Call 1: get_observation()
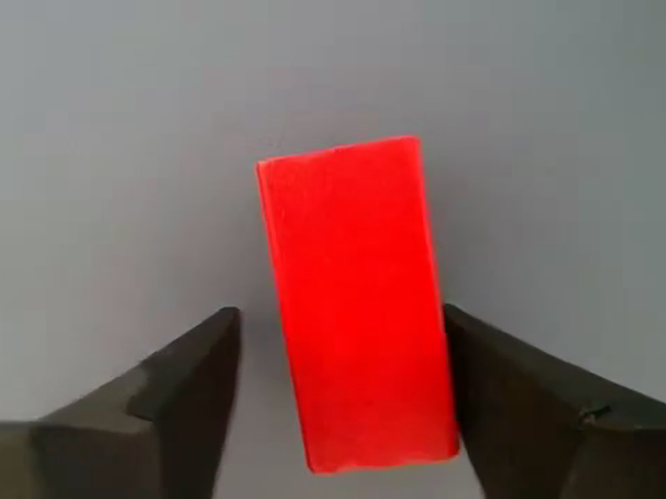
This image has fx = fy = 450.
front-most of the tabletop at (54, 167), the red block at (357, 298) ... the red block
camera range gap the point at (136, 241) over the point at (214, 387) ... 31 mm
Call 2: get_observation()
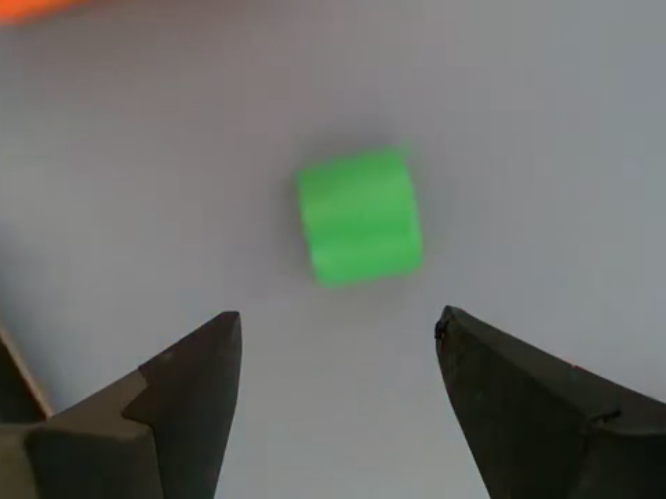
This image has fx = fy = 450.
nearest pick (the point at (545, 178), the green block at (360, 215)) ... the green block at (360, 215)
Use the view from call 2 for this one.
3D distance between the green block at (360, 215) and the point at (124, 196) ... 78 mm
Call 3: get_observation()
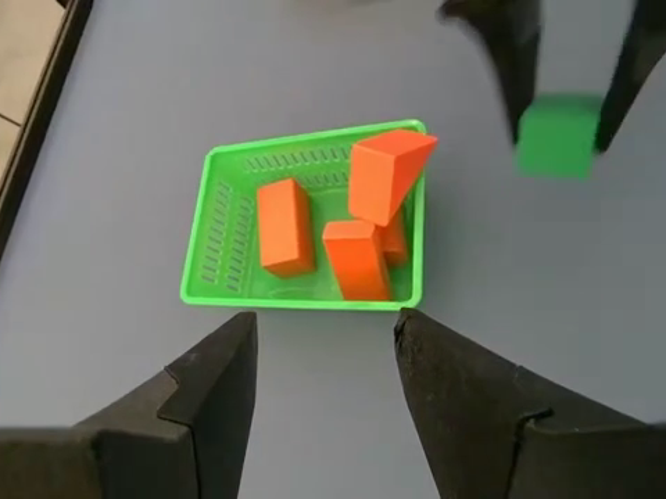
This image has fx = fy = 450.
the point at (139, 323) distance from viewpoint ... 361 mm
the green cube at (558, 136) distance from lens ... 218 mm
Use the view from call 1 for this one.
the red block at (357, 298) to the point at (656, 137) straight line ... 89 mm
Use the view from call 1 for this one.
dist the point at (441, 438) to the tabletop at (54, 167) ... 112 mm
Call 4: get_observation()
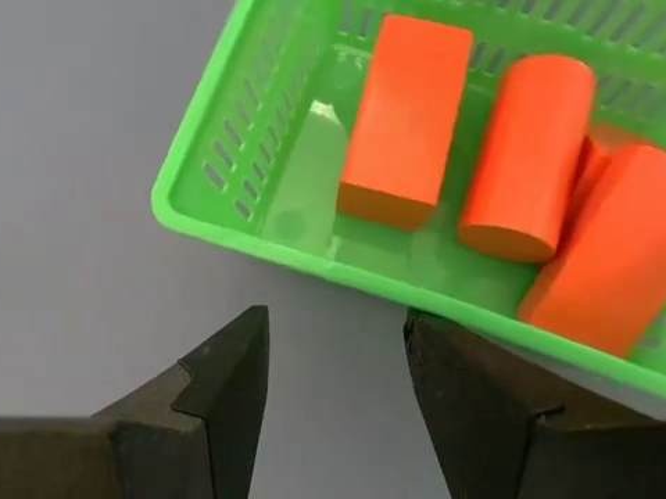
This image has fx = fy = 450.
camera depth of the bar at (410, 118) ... 138 mm
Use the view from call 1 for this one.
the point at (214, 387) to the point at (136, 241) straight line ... 51 mm
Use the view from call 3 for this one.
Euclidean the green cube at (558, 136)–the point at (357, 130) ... 111 mm
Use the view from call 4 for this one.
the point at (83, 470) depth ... 34 mm
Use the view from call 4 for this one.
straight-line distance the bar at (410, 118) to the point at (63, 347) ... 151 mm
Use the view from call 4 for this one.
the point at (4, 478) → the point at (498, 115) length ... 154 mm
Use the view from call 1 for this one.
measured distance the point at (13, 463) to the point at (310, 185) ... 61 mm
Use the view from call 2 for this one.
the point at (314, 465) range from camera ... 192 mm
